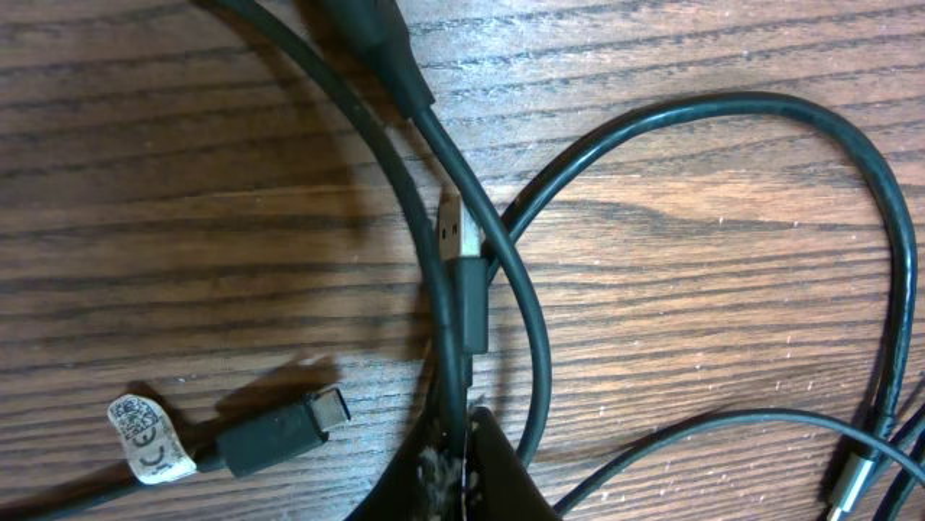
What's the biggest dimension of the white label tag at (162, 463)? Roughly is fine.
2 cm.

